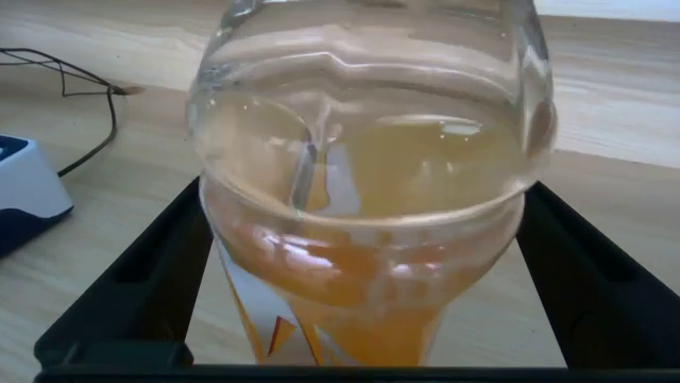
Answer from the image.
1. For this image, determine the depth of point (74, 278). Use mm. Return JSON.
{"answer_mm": 251}
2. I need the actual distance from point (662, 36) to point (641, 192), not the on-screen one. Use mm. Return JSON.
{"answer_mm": 154}
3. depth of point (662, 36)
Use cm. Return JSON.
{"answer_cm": 33.5}
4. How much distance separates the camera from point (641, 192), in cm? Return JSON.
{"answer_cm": 35.6}
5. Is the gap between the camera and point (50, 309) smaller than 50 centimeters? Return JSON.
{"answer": true}
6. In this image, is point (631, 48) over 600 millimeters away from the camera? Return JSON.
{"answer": false}
